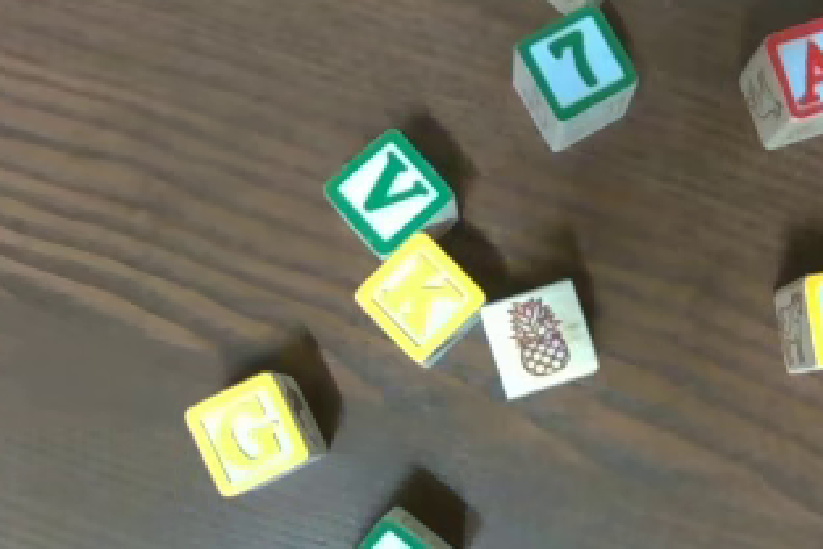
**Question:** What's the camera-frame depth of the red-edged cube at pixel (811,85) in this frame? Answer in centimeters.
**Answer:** About 26.9 centimeters

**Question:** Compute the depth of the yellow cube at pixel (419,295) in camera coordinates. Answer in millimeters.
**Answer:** About 265 millimeters

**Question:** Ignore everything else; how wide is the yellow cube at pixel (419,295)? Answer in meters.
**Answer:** About 0.033 meters

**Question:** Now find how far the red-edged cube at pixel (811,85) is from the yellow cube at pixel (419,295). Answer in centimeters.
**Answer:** About 14.0 centimeters

